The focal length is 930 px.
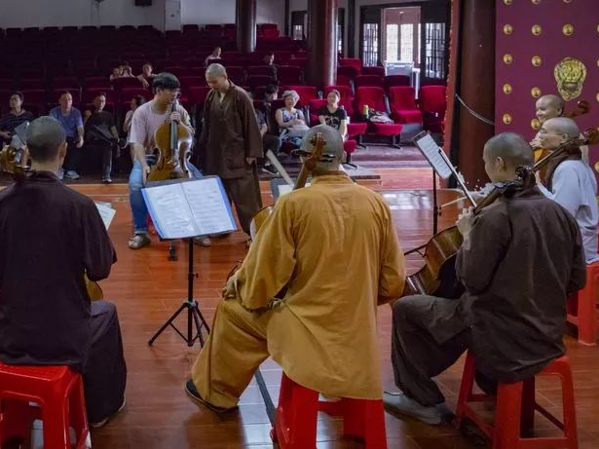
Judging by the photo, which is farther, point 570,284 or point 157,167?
point 157,167

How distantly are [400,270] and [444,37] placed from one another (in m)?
12.6

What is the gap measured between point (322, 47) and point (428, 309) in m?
9.44

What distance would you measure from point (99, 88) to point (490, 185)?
26.9 feet

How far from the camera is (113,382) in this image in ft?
11.9

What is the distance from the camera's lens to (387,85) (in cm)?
1319

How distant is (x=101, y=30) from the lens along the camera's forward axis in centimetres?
1895

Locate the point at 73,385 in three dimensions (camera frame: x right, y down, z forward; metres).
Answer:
(-0.77, 0.55, 3.17)

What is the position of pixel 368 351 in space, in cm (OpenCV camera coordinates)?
(23, 43, 313)

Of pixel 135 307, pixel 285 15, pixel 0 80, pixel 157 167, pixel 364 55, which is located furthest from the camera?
pixel 285 15

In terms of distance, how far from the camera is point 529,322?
3.22m

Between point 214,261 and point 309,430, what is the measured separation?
10.6ft

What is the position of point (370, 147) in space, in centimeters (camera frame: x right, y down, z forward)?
(93, -100, 1214)

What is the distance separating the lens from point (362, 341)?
3118 millimetres

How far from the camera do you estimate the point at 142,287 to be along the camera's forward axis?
5587mm

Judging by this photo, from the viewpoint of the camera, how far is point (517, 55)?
8158 mm

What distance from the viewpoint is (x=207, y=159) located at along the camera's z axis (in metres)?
6.63

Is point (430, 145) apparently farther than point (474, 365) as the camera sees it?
Yes

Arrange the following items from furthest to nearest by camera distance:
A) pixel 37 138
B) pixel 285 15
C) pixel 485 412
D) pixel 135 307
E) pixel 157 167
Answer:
pixel 285 15 → pixel 157 167 → pixel 135 307 → pixel 485 412 → pixel 37 138

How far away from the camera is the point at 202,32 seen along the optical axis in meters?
18.5

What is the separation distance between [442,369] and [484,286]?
64 cm

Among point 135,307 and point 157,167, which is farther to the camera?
point 157,167

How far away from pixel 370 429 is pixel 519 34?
5.72 meters
